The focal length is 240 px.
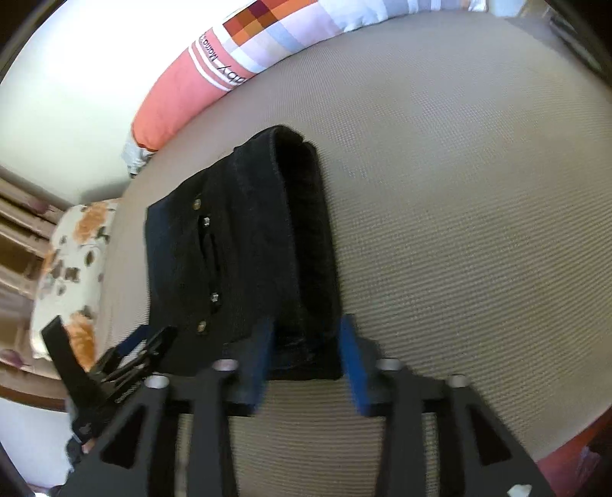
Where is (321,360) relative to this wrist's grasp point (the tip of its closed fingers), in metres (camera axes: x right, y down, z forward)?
(0.009, 0.025, 0.003)

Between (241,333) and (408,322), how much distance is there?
0.112 metres

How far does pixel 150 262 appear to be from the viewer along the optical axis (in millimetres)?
253

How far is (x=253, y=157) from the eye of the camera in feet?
0.512

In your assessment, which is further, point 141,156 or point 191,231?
point 141,156

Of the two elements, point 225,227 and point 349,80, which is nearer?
point 225,227

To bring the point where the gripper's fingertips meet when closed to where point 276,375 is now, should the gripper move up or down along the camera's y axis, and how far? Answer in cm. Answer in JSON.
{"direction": "down", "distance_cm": 4.3}

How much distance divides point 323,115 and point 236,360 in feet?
0.834

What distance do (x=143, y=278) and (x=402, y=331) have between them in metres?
0.393

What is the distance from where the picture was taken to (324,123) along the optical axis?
8.83 inches

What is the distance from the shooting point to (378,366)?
78 millimetres

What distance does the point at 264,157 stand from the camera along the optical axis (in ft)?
0.496

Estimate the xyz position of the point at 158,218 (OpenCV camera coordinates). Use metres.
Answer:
(-0.179, -0.050, 0.245)

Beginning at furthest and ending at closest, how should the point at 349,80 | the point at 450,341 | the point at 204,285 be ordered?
the point at 349,80 > the point at 204,285 > the point at 450,341

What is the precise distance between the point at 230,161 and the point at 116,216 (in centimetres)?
68.2

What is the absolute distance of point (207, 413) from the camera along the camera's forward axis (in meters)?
0.053

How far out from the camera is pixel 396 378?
0.232 ft

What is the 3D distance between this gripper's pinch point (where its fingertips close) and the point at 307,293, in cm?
1.9

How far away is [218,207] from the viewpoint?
0.181 meters

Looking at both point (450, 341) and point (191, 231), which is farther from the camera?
point (191, 231)

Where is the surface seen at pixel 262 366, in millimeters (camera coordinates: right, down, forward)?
(-16, 40, 81)

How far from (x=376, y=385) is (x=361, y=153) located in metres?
0.183

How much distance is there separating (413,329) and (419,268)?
3.9 centimetres

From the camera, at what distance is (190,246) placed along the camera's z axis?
20.1cm

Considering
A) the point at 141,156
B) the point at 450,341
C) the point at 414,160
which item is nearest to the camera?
the point at 450,341

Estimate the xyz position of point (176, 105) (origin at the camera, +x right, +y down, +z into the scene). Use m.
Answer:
(-0.292, -0.351, 0.394)

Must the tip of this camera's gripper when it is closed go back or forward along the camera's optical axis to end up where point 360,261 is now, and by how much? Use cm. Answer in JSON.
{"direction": "forward", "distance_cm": 3.2}
